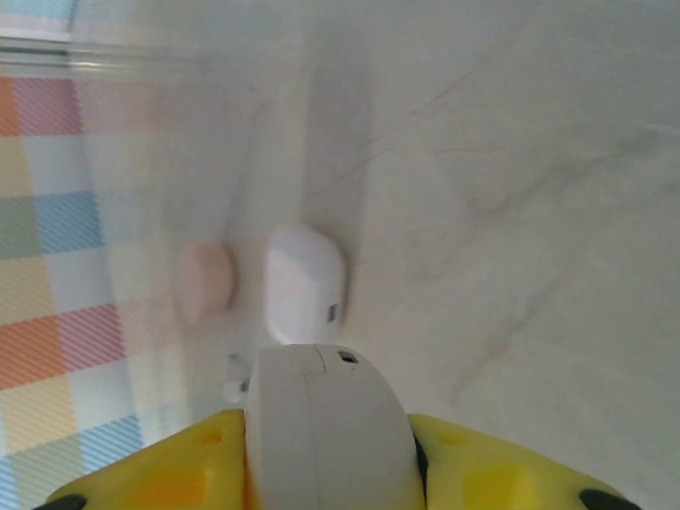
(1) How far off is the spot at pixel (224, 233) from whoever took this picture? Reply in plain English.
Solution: Approximately 31.7 cm.
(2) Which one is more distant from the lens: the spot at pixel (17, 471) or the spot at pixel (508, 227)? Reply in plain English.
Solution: The spot at pixel (17, 471) is deeper.
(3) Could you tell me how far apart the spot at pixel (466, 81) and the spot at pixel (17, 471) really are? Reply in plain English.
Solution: Roughly 76.7 cm in a straight line.
